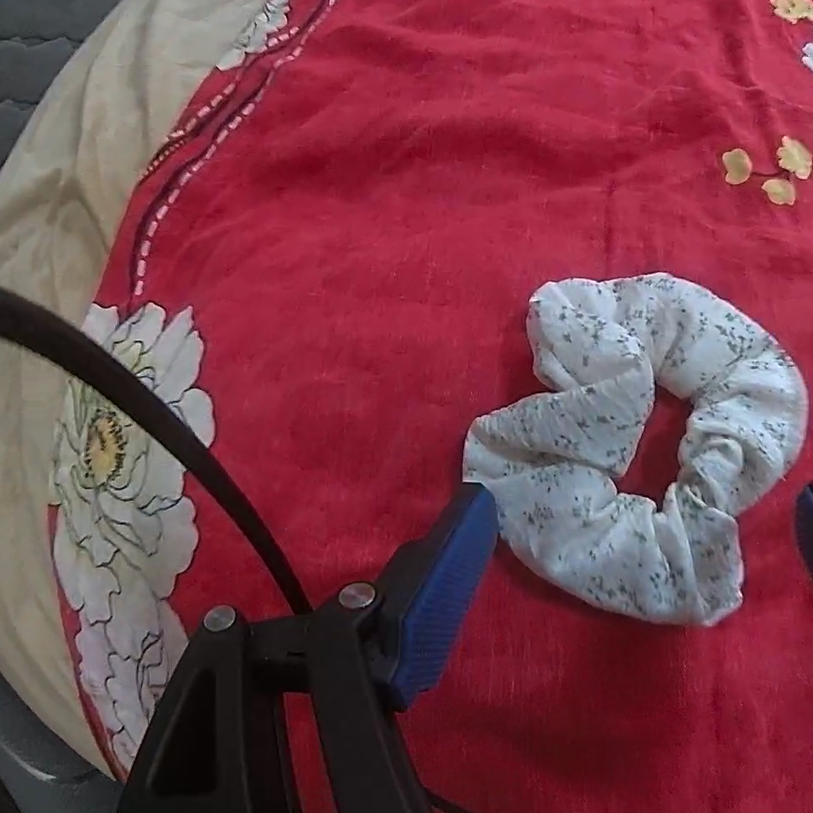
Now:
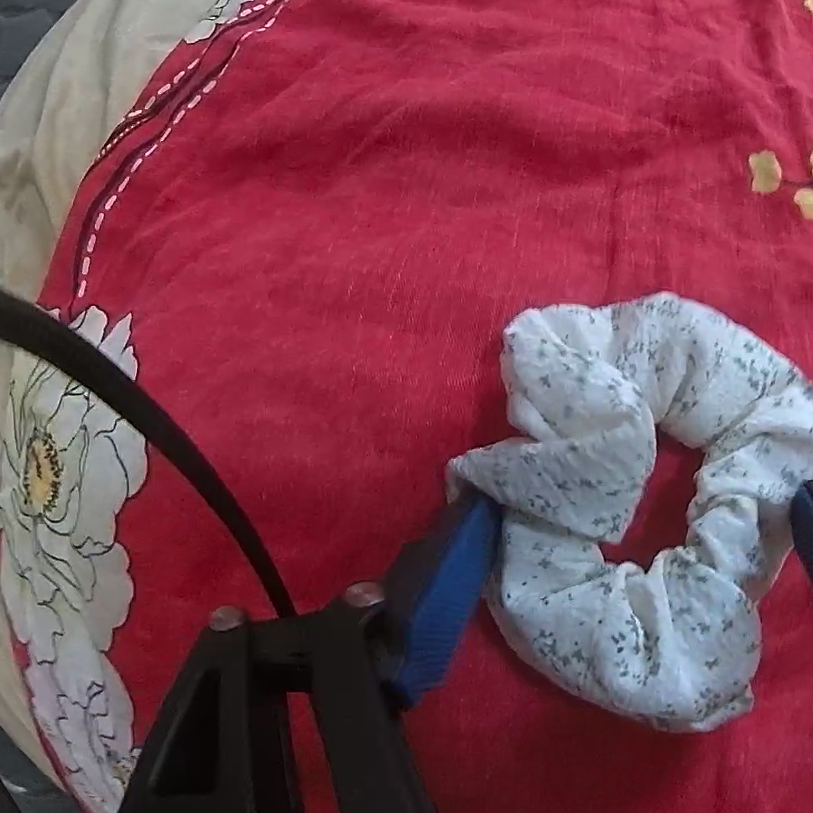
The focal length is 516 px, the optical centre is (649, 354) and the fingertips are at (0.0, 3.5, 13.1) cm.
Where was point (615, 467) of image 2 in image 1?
[625, 404]
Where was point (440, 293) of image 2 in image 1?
[468, 275]
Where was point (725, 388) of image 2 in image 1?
[708, 349]
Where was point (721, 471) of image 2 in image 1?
[707, 415]
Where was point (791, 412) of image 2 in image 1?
[766, 374]
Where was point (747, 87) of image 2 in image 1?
[720, 93]
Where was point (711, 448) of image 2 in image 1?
[699, 399]
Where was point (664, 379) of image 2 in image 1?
[659, 341]
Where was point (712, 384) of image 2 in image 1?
[697, 346]
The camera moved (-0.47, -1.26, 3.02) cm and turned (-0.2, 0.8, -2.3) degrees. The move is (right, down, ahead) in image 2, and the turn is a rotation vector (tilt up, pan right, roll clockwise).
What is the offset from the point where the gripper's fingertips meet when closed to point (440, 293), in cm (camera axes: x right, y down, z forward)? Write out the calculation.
In image 1: (468, 275)
Lens distortion: small
With the camera's turn undone = (468, 275) rotated by (0.2, -0.8, 2.3) degrees = (463, 265)
Shift in y = 265 - 293 = -28 px
Pixels from centre = 265 - 354 = -89 px
Depth = (focal length * move down - pixels from centre * move ahead) / shift = (516 * (-1.26) - (-89) * 3.02) / (-28) = (-650.16 - (-268.78)) / (-28) = -381.38 / (-28) = 13.6 cm
Right of the camera: about -5.9 cm
Down from the camera: about -1.7 cm
Offset = (right, down, depth) - fingertips = (-5.9, -1.7, 13.6) - (0.0, 3.5, 13.1) = (-5.9, -5.2, 0.5) cm
Between the fingers? no
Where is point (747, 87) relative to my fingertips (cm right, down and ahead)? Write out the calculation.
In image 1: (720, 93)
Lens distortion: large, but it mostly cancels out here
With the camera's turn undone = (720, 93) rotated by (0.2, -0.8, 2.3) degrees = (723, 94)
Shift in x = 723 - 747 = -24 px
Pixels from centre = 723 - 649 = 74 px
Depth = (focal length * move right - pixels from centre * move ahead) / shift = (516 * (-0.47) - 74 * 3.02) / (-24) = (-242.52 - 223.48) / (-24) = -466 / (-24) = 19.4 cm
Right of the camera: about 4.1 cm
Down from the camera: about -11.3 cm
Offset = (right, down, depth) - fingertips = (4.1, -11.3, 19.4) - (0.0, 3.5, 13.1) = (4.1, -14.8, 6.3) cm
Between the fingers? no
